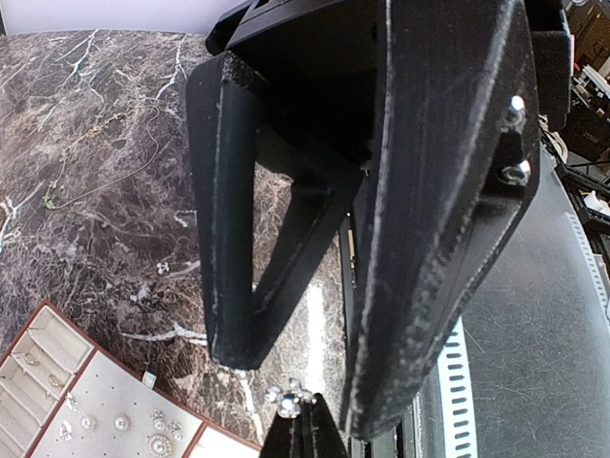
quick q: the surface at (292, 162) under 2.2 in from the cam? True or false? false
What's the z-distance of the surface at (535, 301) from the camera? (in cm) Roughly 34.1 cm from the viewpoint.
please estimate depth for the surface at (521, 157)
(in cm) About 6.4 cm from the camera.
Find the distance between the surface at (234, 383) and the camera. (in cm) Around 22.5 cm.
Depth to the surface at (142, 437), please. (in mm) Depth: 167 mm.
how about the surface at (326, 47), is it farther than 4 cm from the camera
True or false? true
